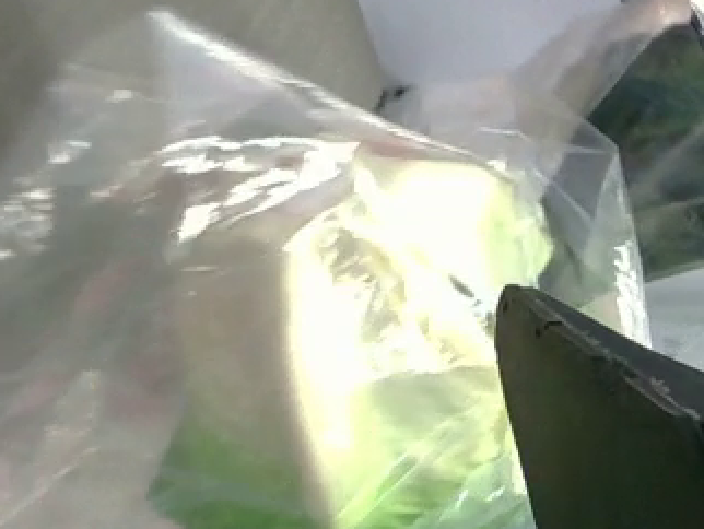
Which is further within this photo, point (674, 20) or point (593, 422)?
point (674, 20)

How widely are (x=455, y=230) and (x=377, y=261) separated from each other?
0.021 meters

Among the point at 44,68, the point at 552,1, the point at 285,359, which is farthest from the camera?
the point at 552,1

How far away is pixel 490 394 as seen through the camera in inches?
8.11

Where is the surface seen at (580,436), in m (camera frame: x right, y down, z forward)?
(0.030, 0.022, 0.119)

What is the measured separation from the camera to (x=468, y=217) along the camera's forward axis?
19.7 cm

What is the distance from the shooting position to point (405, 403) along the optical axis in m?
0.198

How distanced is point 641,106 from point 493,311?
0.072 metres

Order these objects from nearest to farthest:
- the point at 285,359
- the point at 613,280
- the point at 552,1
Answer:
the point at 285,359 → the point at 613,280 → the point at 552,1

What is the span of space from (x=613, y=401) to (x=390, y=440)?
96 mm

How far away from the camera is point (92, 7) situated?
0.391 m

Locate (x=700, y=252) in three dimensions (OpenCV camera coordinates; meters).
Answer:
(0.089, -0.004, 0.230)

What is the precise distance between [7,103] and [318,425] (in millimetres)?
226

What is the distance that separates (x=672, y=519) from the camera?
9.5 cm

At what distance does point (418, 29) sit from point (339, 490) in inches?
24.53

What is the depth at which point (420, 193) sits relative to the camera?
0.190 meters

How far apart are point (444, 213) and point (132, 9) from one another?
0.287 m

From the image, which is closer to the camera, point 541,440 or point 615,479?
point 615,479

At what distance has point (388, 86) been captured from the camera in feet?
2.616

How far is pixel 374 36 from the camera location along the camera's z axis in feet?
2.527

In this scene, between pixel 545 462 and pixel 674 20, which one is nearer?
pixel 545 462

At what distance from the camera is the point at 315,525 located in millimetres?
200

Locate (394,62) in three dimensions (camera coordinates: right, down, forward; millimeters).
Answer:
(39, -186, 785)
